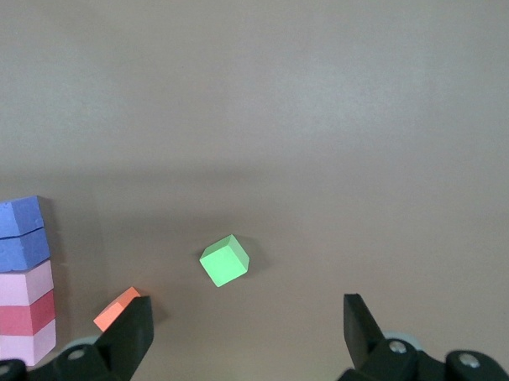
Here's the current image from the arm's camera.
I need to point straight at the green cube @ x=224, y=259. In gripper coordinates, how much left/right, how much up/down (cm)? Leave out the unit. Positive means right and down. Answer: -6.4, 11.9
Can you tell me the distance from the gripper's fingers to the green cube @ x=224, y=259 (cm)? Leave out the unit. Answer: 40.3
